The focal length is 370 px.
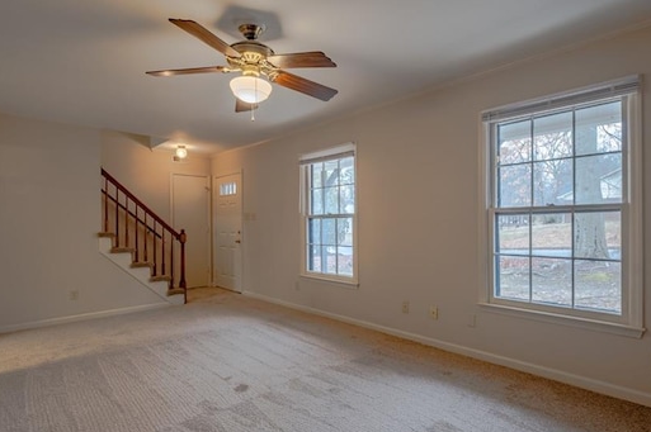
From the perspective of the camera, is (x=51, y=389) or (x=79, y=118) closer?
(x=51, y=389)

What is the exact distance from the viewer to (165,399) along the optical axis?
244 centimetres

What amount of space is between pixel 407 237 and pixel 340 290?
3.90 feet

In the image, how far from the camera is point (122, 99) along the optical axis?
3.68 metres

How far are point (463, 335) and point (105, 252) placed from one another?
14.6 feet

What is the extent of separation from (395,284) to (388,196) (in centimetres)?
92

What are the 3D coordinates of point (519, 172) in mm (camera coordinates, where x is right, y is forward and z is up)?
(1588, 3025, 347)

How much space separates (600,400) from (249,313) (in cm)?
367

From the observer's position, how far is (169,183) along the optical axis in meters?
6.15

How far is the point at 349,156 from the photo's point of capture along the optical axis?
4362mm

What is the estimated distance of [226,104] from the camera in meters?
3.86

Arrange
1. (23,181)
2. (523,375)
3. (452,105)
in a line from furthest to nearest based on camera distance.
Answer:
(23,181), (452,105), (523,375)

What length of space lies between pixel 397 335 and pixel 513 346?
3.72 ft

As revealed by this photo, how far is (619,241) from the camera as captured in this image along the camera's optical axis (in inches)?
99.1

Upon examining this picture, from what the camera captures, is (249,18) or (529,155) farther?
(529,155)

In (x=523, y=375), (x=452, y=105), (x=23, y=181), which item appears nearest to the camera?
(x=523, y=375)

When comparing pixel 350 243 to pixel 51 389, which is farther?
pixel 350 243

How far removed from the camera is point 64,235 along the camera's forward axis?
447cm

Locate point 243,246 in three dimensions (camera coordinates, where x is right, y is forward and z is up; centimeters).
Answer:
(-137, 602, -51)

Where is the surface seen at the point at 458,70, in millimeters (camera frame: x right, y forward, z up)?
(1108, 3105, 1209)

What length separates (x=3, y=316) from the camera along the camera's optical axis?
159 inches

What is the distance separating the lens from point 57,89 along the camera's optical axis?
11.2ft

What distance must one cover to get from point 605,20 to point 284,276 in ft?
14.0
